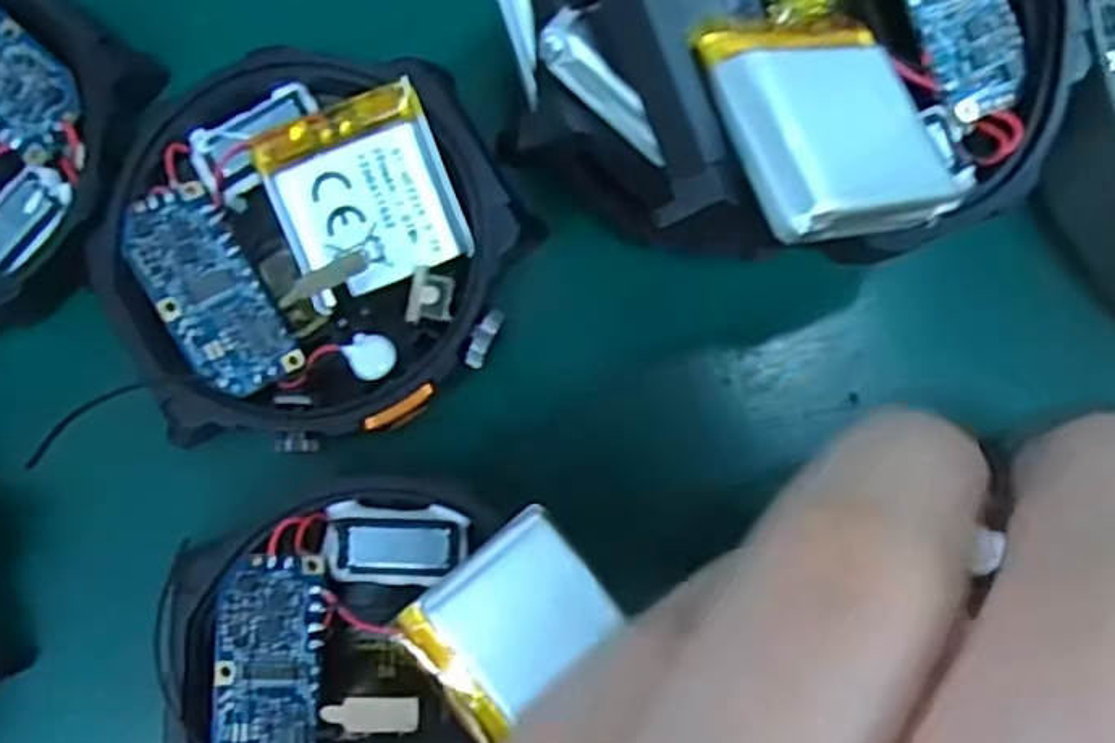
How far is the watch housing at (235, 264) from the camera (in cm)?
11.4
